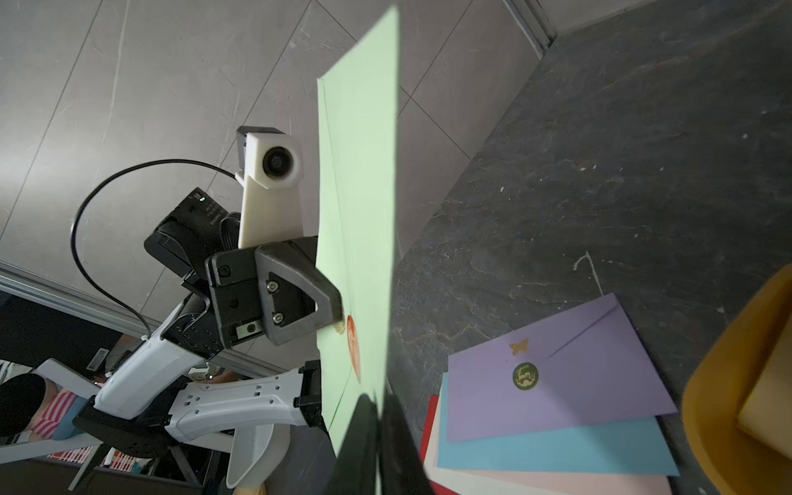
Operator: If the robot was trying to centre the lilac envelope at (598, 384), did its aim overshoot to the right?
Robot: No
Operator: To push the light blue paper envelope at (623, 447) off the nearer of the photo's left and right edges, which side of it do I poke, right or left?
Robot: Left
